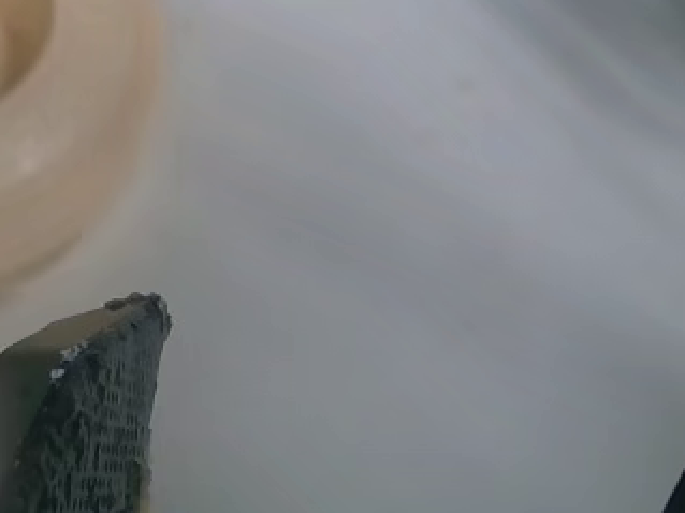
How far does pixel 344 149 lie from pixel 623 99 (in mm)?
111

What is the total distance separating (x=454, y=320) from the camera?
20.7 centimetres

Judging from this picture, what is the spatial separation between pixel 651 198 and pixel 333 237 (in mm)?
112

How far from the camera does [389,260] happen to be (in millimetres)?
210

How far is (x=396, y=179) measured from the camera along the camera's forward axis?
0.742 ft

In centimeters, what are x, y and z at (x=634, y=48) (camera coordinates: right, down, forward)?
(10.4, -7.4, 29.8)

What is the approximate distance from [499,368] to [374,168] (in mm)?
62

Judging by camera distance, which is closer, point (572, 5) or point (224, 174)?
point (224, 174)

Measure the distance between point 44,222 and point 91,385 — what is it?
0.100 metres

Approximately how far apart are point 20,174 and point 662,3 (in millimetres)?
255

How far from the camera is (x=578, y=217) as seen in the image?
9.60 inches

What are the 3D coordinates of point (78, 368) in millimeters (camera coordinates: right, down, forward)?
(-23, 10, 74)

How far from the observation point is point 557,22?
29.0 centimetres

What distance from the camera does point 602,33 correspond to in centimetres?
29.5

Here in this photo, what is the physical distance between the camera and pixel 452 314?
0.684 ft

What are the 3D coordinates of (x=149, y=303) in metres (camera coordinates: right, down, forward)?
(-0.023, 0.006, 0.103)

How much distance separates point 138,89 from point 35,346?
0.131 m

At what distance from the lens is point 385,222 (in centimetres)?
21.6

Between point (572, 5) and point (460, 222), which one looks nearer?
point (460, 222)

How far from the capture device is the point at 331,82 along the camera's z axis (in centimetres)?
23.8
